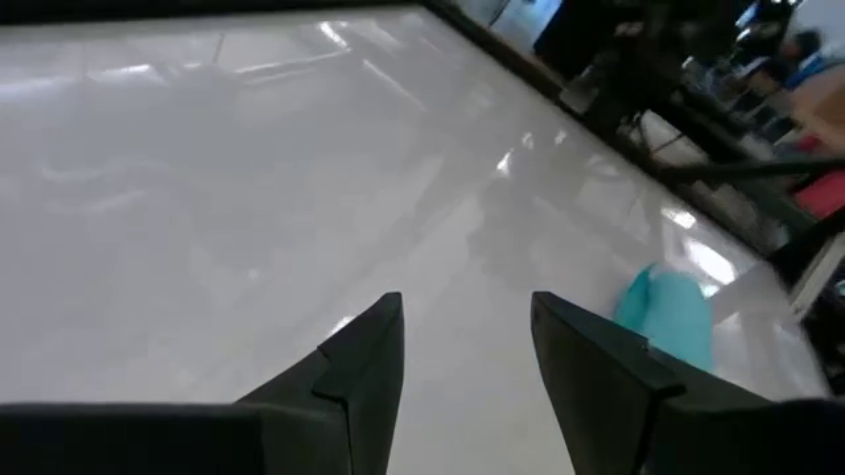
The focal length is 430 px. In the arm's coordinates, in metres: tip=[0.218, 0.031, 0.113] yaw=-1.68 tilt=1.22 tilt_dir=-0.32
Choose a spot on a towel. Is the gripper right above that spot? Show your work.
Towel: at (667, 314)
Where the gripper would land: (313, 467)
Gap right in the image ≈ 0.248 m
Gap up in the image ≈ 0.140 m
Image right, in the arm's axes = (cos(yaw), sin(yaw)) = (cos(-1.68), sin(-1.68)) = (-0.109, -0.994)
Image up, in the arm's axes = (-sin(yaw), cos(yaw)) = (0.994, -0.109)
Move = gap right × image right + gap up × image up = 0.248 × (-0.109, -0.994) + 0.140 × (0.994, -0.109) = (0.112, -0.262) m
New position = tip + move = (0.218, 0.031) + (0.112, -0.262) = (0.330, -0.231) m
Distance to move = √(0.112² + (-0.262)²) = 0.285 m
Lined up (within 0.02 m)? 0.285 ≥ 0.02, so no
